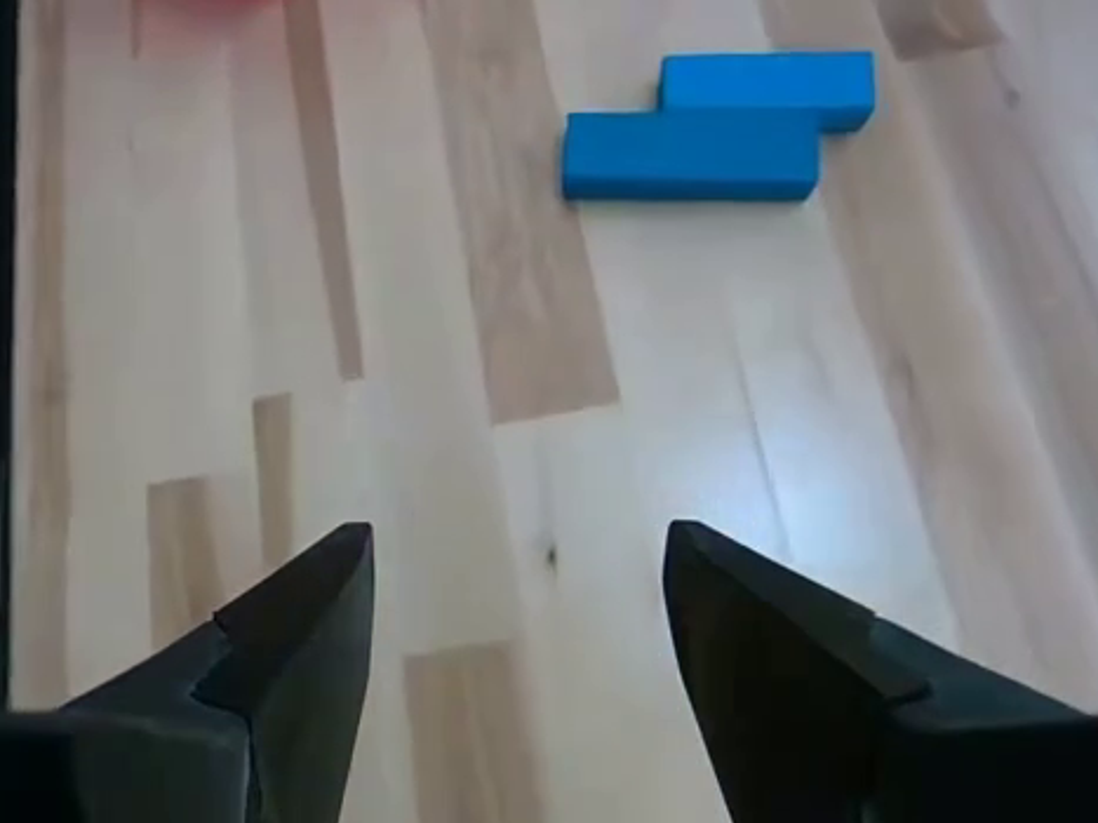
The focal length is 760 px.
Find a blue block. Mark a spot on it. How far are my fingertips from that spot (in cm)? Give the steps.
Where the fingertips would meet: at (519, 558), depth ≈ 10.9 cm
Blue block: at (821, 83), depth ≈ 27.5 cm
Ahead = object depth - fingertip depth = 27.5 - 10.9 = 16.6 cm
Right of the fingertips ≈ 12.6 cm
Down from the fingertips ≈ -14.4 cm
Straight-line distance = √(ahead² + right² + down²) = √(16.6² + 12.6² + (-14.4)²) = 25.3 cm
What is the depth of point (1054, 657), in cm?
23.0
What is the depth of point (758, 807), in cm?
8.2
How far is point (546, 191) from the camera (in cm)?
29.4
